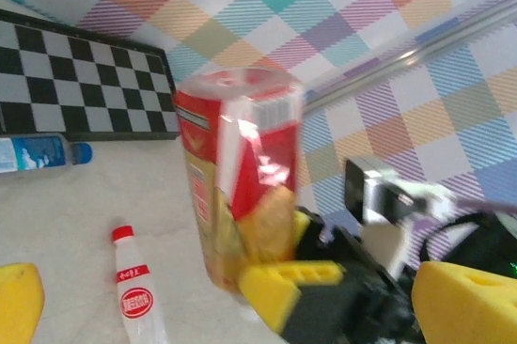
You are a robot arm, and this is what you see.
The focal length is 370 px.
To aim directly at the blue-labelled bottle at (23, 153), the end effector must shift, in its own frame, down.
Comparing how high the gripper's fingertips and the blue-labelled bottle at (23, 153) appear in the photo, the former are lower.
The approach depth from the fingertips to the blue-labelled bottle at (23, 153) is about 31.3 cm.
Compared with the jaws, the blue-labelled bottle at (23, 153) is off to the left.
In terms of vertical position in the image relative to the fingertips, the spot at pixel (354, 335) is further down.
